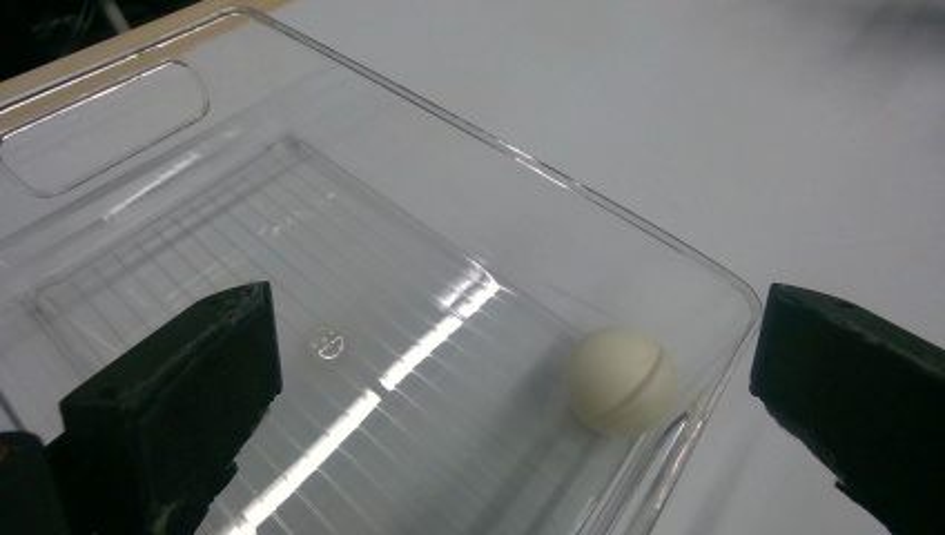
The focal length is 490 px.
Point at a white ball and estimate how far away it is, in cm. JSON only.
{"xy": [620, 373], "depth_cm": 16.7}
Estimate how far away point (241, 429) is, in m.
0.073
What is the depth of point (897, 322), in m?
0.232
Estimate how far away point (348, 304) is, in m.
0.228
